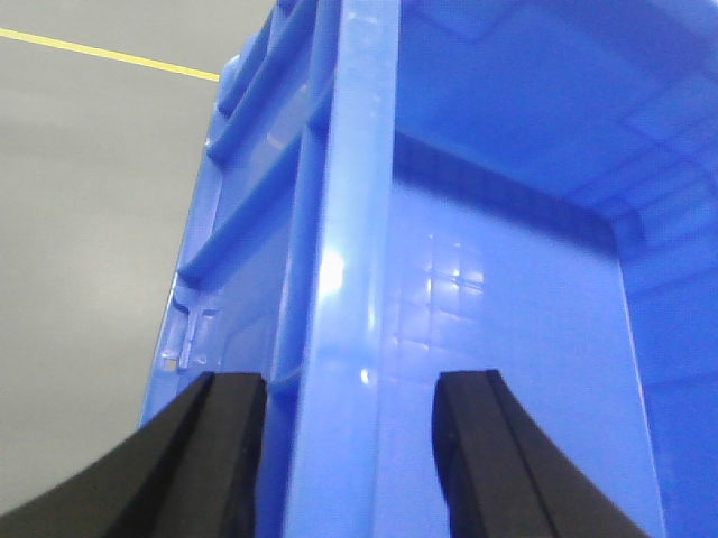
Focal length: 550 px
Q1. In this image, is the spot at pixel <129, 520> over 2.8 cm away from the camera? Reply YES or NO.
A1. YES.

